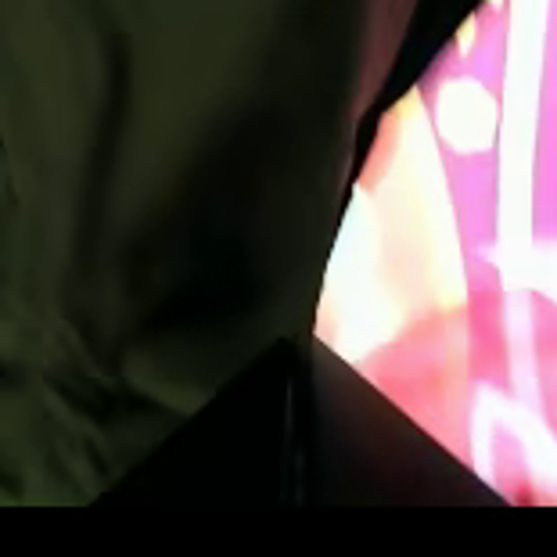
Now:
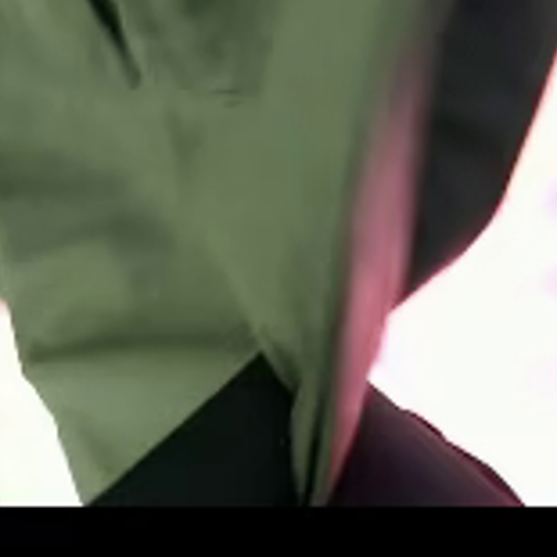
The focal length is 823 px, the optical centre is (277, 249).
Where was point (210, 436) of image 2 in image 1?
on the gripper
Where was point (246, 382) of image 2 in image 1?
on the gripper
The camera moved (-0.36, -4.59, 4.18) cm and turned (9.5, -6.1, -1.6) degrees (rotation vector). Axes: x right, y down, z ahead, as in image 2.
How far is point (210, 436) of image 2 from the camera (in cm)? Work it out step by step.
Same point in image 1: it moves with the camera, so can't triangulate
Depth by eye ~ 14.0 cm
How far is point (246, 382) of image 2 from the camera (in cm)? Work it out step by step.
Same point in image 1: it moves with the camera, so can't triangulate
Depth by eye ~ 16.4 cm
